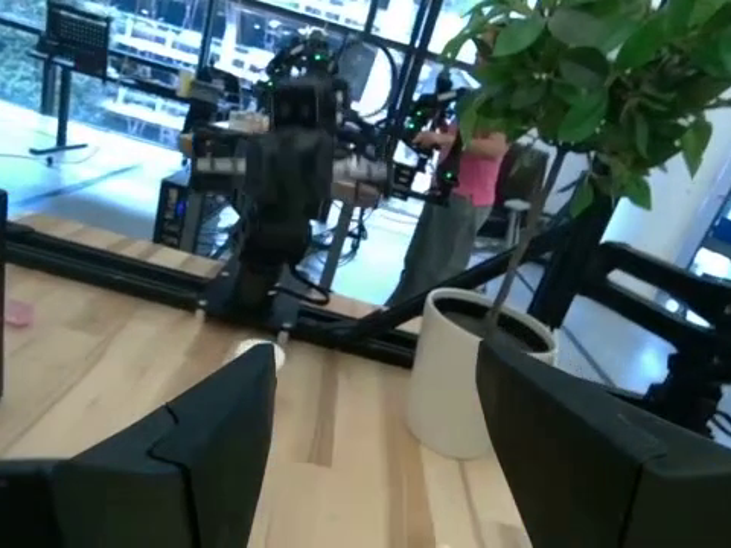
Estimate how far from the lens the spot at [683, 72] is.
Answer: 353 mm
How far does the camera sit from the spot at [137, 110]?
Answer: 4046 mm
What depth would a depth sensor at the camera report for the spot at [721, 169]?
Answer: 3726 mm
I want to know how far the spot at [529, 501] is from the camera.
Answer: 86 mm
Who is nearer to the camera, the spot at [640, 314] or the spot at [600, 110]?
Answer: the spot at [600, 110]
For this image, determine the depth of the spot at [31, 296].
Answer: 539 mm
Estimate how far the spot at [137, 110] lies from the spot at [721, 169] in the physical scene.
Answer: 4546 mm
